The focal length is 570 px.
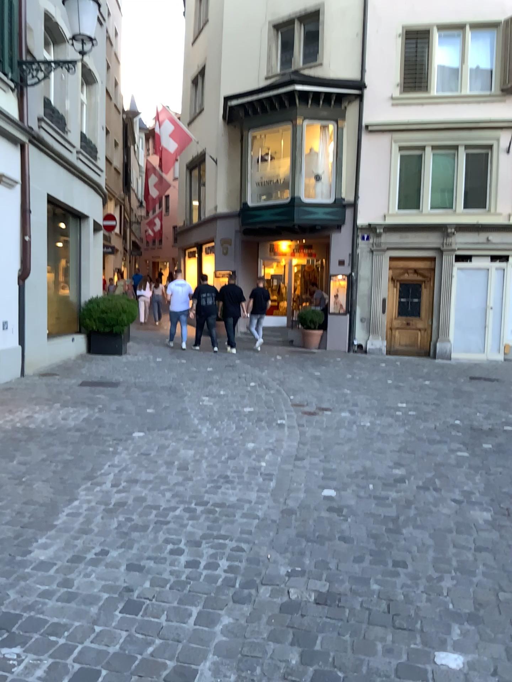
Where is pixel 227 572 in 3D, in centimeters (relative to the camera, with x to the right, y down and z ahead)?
(-13, 108, 257)

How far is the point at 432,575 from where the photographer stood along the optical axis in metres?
2.57

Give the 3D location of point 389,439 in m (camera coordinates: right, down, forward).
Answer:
(1.15, 0.91, 4.89)

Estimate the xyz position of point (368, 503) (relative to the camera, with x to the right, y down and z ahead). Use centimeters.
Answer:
(68, 102, 343)

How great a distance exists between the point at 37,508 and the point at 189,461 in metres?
1.24

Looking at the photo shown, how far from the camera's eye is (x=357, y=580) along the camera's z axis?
2.51 metres

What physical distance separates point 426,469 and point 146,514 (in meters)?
2.04

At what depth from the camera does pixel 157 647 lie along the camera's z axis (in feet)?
6.66

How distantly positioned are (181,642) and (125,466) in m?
2.01

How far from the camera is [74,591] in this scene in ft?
7.77

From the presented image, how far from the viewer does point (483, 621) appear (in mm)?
2225

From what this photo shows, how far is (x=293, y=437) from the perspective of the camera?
16.3 feet

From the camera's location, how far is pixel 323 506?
3.38 meters

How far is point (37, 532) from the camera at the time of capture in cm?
289

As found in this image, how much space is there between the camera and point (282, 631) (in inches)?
84.6

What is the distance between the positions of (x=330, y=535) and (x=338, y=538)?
49 millimetres
